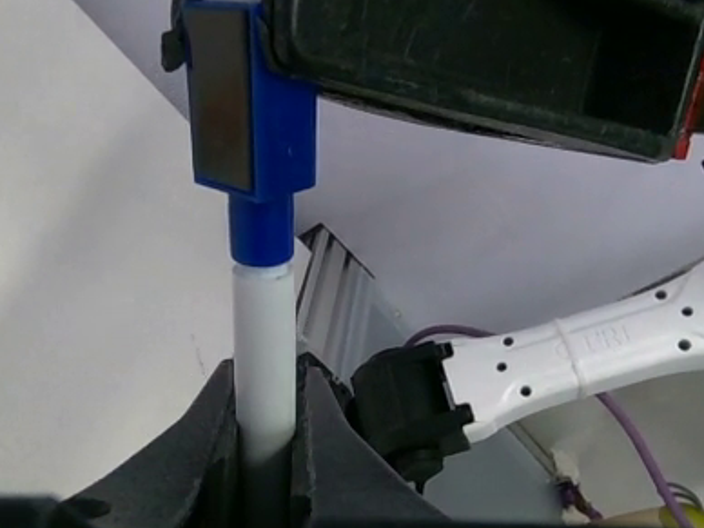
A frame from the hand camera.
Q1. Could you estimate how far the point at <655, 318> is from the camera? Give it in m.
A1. 0.462 m

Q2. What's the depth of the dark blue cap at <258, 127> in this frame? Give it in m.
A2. 0.084 m

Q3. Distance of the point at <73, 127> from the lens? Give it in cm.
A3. 53.7 cm

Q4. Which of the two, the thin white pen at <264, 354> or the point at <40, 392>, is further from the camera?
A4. The point at <40, 392>

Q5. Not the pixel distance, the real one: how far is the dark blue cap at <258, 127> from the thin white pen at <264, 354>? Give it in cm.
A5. 3.3 cm

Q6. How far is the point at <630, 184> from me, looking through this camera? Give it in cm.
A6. 70.9 cm

